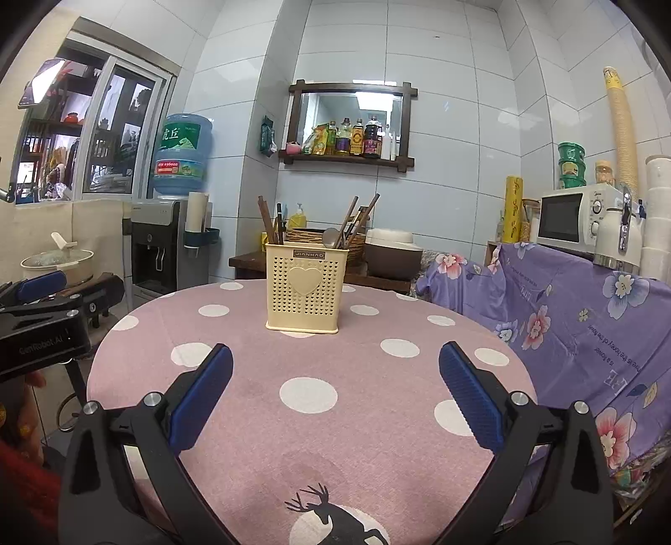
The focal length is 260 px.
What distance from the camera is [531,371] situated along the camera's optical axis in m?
0.588

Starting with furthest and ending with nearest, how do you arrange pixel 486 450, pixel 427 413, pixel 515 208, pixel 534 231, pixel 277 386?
pixel 515 208, pixel 534 231, pixel 277 386, pixel 427 413, pixel 486 450

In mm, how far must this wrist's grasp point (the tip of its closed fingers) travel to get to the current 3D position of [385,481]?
151

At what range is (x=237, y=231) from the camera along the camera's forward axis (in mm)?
1147

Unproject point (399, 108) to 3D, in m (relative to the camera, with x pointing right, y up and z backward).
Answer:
(0.381, 0.964, -1.280)

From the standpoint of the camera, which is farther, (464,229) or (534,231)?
(464,229)

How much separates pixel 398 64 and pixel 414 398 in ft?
5.739

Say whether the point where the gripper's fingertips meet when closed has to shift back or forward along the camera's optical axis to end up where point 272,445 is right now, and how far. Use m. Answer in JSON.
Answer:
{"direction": "forward", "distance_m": 0.067}

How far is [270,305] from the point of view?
1.472ft

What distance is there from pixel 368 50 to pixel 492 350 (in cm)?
178.3

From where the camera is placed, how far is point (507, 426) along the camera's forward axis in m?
0.056

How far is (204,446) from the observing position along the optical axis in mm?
173

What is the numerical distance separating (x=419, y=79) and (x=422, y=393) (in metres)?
1.663

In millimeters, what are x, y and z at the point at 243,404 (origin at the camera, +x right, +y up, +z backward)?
(-102, -148, -247)

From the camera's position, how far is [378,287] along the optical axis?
3.289 feet

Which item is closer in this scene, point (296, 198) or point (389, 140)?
point (389, 140)

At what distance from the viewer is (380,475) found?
6.63 inches

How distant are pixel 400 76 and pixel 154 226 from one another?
1585mm

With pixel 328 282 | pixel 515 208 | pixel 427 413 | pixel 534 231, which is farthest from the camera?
pixel 515 208

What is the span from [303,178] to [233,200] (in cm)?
48.8

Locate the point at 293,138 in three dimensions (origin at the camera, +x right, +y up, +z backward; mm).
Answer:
(-254, 795, -1397)

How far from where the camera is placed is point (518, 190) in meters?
1.028

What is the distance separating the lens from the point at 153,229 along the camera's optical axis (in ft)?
2.979

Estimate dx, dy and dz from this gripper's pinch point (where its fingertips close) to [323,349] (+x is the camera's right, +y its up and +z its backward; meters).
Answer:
(-0.020, -0.090, -0.275)

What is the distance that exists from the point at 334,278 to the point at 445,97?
1.461 metres

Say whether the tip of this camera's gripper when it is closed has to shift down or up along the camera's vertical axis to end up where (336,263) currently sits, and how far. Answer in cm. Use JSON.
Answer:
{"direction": "up", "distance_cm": 5.0}

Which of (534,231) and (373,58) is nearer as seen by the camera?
(534,231)
